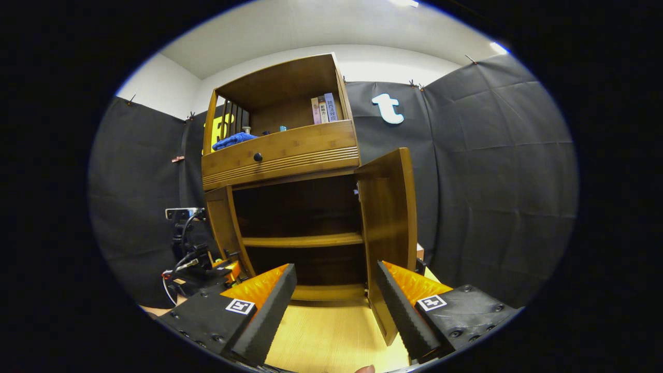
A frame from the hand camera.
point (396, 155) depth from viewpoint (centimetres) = 16.9
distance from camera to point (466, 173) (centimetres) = 76.2
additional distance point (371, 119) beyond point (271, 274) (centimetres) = 86.6
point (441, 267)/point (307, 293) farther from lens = point (441, 267)
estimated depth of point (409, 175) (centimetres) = 15.9
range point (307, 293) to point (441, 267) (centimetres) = 103.6
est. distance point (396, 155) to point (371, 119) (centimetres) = 96.7
